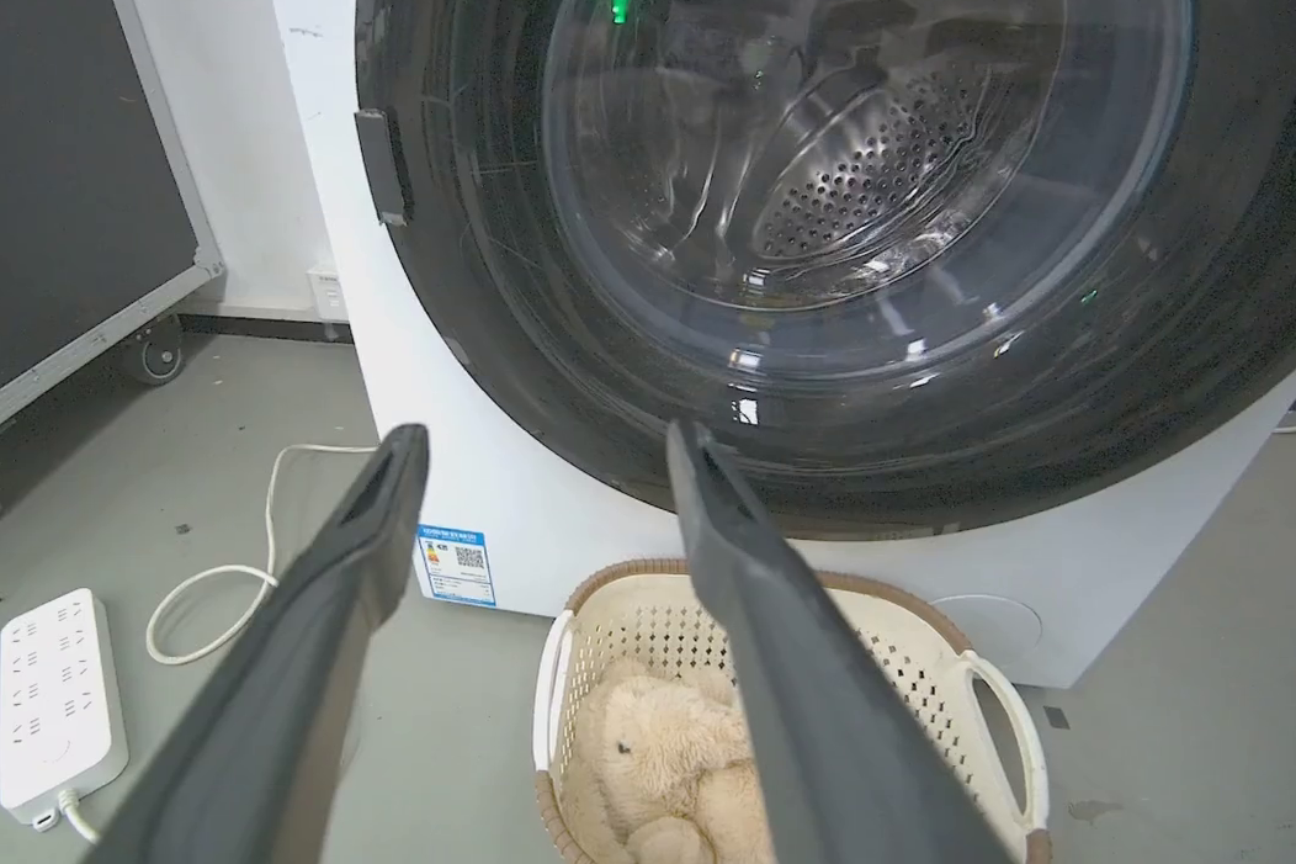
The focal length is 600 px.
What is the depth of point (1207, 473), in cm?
36.4
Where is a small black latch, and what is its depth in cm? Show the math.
Position in the image: (375, 126)
Edge pixels: (372, 110), (397, 224)
Apparent span = √((397 - 372)² + (224 - 110)²) = 117 px
Actual span ≈ 6.0 cm
Depth = focal length × actual span / apparent span = 600 × 6.0 / 117 = 30.8 cm
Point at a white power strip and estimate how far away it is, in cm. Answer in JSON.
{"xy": [62, 732], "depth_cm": 52.5}
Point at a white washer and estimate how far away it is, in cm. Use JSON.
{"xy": [1185, 231], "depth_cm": 27.6}
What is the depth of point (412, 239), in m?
0.357
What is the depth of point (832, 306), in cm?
39.3
